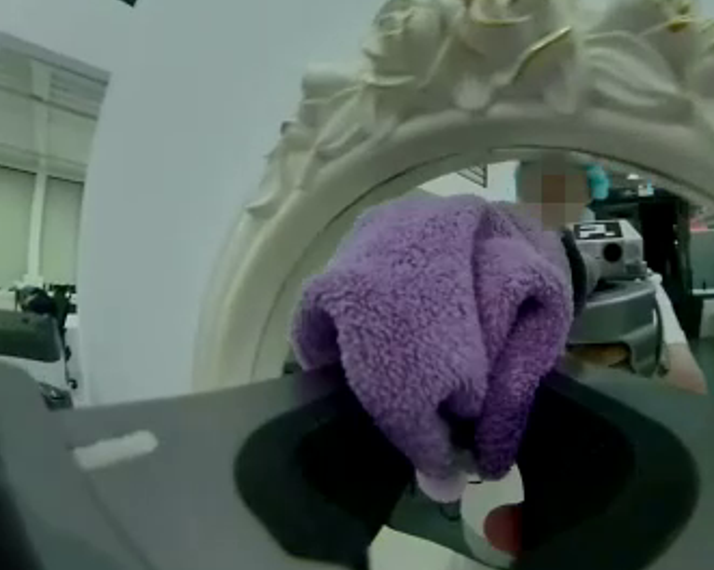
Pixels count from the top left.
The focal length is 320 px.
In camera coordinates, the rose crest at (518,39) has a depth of 8.5 centimeters.
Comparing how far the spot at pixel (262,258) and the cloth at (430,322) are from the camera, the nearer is the cloth at (430,322).
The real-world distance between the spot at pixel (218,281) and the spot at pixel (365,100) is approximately 18.1 centimeters.
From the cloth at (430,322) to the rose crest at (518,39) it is 10.5 centimeters.
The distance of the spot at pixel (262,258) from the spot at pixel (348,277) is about 16.8 centimeters.
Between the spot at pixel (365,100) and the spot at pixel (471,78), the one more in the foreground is the spot at pixel (471,78).
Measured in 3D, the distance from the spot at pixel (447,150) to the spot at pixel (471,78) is 4.1 centimeters.
